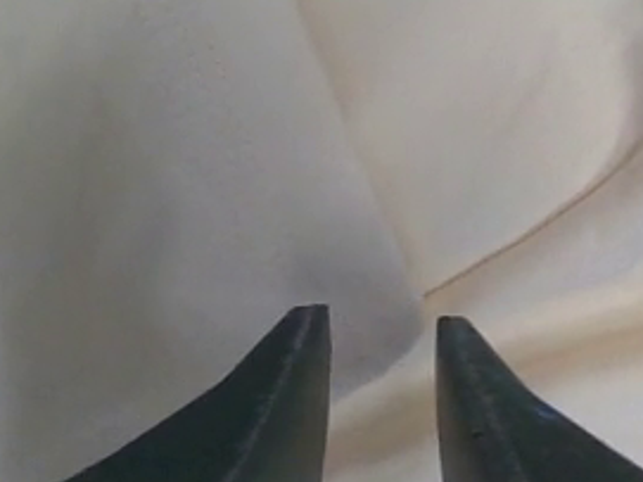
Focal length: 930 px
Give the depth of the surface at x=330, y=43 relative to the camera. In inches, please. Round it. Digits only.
6
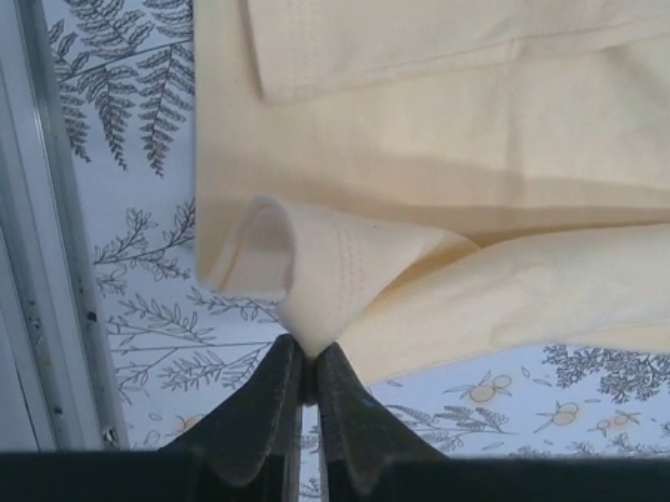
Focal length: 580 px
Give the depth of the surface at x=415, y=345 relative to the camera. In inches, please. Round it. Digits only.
8
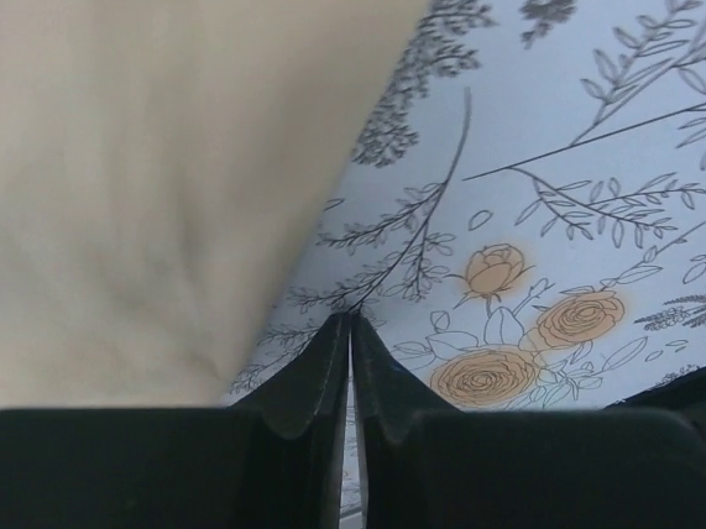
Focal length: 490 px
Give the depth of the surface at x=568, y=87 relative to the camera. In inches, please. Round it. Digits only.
4
